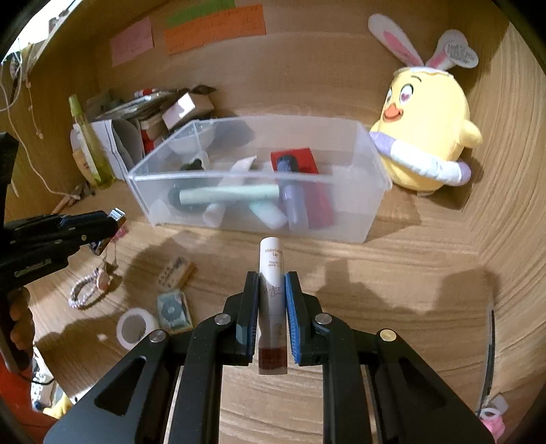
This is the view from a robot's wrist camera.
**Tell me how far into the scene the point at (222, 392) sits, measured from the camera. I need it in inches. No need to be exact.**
4 inches, roughly.

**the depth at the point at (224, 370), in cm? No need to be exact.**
It's roughly 13 centimetres from the lens.

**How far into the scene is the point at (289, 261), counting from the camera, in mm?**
Roughly 191 millimetres from the viewpoint.

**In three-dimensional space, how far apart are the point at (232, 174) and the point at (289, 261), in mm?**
Around 92 millimetres, point to point.

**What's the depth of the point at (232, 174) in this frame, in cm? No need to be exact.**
16 centimetres.

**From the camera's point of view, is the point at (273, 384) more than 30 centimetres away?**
no

